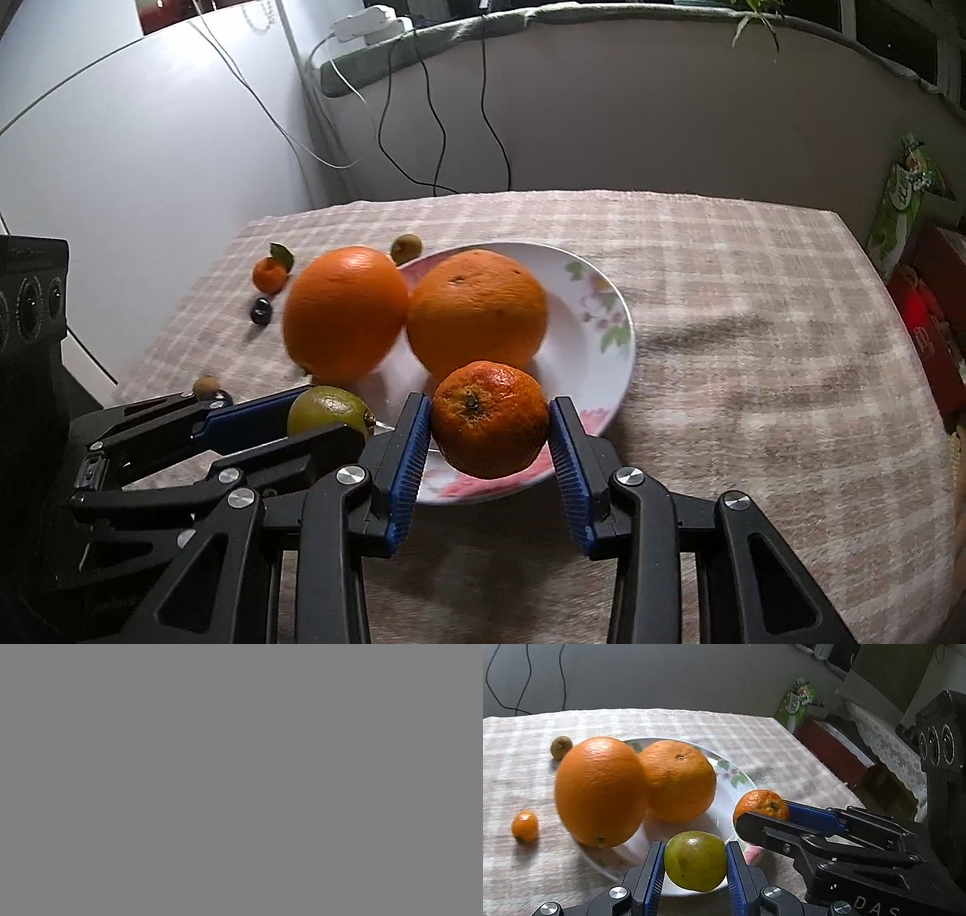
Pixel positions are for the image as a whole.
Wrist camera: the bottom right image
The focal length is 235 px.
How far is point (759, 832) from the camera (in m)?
0.132
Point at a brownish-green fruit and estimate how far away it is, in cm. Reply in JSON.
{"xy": [561, 747], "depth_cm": 22.8}
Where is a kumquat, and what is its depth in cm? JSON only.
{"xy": [524, 827], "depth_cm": 14.9}
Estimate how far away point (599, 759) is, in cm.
12.7
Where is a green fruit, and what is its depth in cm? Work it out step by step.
Location: (695, 861)
Endpoints: (695, 830), (695, 891)
Apparent span = 891 - 830 = 61 px
Physical span ≈ 3.0 cm
Depth = focal length · physical span / apparent span = 235 · 3.0 / 61 = 11.6 cm
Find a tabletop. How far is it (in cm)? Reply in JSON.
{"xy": [509, 870], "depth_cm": 13.4}
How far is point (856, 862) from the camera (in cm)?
8.3
